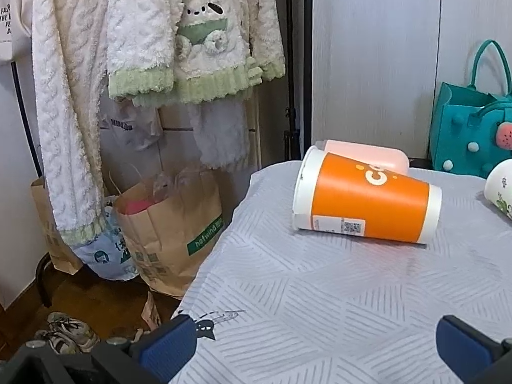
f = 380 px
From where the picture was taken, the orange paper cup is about thirty-four centimetres away.
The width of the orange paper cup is seven centimetres.
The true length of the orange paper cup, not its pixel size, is fourteen centimetres.
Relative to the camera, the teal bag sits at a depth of eighty-two centimetres.
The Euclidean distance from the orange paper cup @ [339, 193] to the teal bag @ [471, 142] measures sixty-two centimetres.
